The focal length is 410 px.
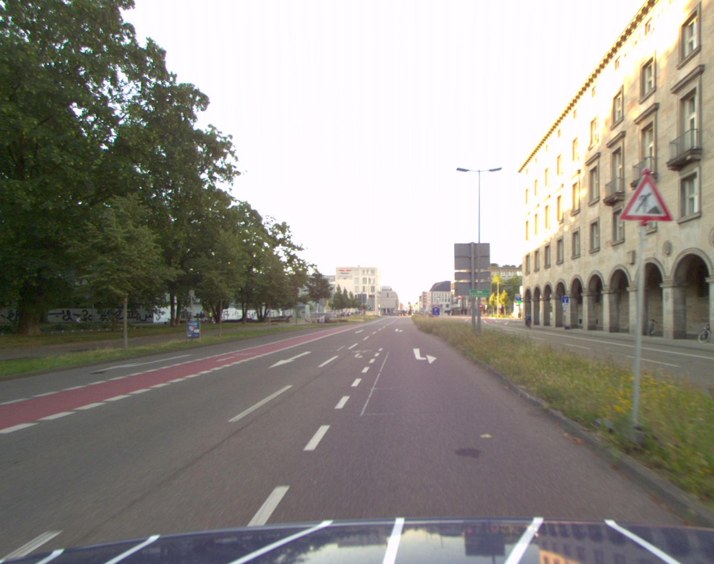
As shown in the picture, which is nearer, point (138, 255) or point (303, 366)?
point (303, 366)

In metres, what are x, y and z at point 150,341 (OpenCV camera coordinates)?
(-12.08, 3.66, 25.72)

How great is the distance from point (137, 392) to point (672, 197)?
26.4 metres

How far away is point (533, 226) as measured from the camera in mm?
46715

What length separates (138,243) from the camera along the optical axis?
63.4 ft

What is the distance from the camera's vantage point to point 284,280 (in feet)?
124

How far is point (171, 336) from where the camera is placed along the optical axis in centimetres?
2950

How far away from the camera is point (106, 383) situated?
1140 centimetres

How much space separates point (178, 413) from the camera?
7.45 metres

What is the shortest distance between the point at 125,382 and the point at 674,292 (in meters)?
25.6

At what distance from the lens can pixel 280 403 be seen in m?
7.89

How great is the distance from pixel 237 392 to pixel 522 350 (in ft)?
30.3

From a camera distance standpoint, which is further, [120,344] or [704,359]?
[120,344]

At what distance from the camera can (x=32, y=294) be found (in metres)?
22.2

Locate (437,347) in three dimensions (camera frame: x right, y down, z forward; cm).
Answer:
(366, 294, 1767)

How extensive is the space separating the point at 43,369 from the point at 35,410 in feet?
22.6

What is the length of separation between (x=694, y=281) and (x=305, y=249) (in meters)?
44.0

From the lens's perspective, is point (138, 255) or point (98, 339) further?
point (98, 339)

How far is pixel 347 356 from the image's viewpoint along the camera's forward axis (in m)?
15.8

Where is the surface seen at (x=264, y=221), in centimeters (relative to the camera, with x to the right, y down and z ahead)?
(-1218, -806, 5865)

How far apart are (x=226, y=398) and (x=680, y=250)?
23.7 m

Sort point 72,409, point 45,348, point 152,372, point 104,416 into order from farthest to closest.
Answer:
point 45,348, point 152,372, point 72,409, point 104,416

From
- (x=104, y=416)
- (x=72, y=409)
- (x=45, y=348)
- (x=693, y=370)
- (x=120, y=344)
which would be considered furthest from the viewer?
(x=120, y=344)
